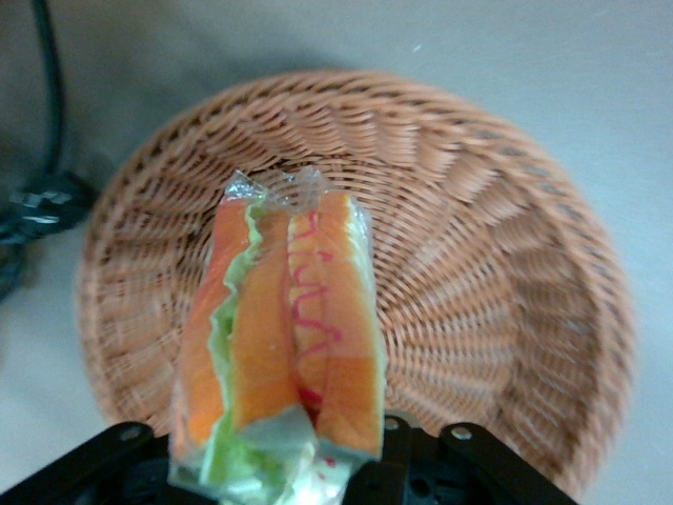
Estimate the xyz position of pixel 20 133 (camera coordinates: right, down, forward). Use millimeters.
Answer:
(-206, -81, 262)

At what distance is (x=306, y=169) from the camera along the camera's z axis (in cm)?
22.5

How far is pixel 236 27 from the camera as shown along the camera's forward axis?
0.738 feet

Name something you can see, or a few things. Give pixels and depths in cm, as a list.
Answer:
- round reddish-brown wicker basket [495, 253]: 22.4 cm

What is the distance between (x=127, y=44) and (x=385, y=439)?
0.255 metres

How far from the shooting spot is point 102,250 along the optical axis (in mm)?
218

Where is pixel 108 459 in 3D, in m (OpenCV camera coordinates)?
(-0.057, 0.049, 0.099)

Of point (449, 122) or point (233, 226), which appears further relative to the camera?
point (449, 122)

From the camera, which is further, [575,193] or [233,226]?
[575,193]

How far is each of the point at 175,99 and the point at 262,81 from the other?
0.295 feet

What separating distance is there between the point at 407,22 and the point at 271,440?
0.697 feet

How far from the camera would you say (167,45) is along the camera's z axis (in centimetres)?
23.3

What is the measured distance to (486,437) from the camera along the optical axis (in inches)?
4.25

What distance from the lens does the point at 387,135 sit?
195mm

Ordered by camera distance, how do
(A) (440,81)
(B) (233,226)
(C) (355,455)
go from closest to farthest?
(C) (355,455)
(B) (233,226)
(A) (440,81)

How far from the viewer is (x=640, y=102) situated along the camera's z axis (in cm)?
20.5

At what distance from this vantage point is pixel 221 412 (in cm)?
7.9

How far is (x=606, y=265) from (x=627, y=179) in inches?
2.78
